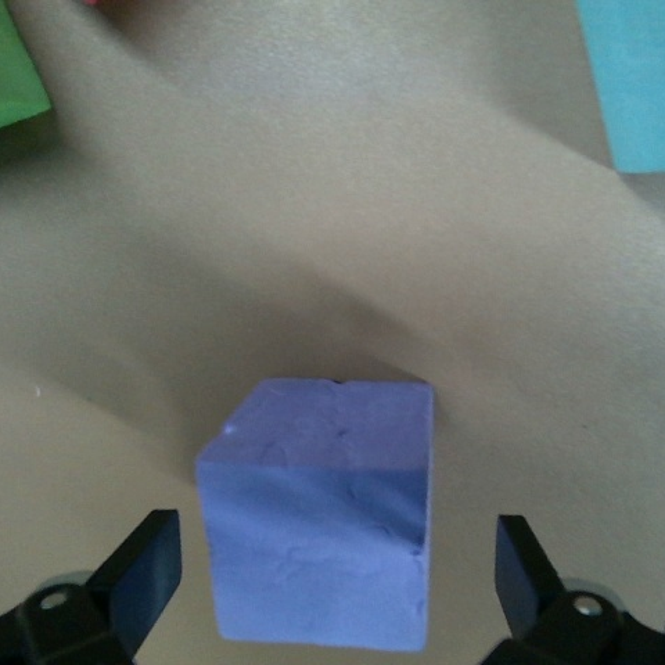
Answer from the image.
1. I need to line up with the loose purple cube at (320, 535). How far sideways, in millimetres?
3 to the left
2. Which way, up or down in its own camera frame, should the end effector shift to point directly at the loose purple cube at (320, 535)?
up
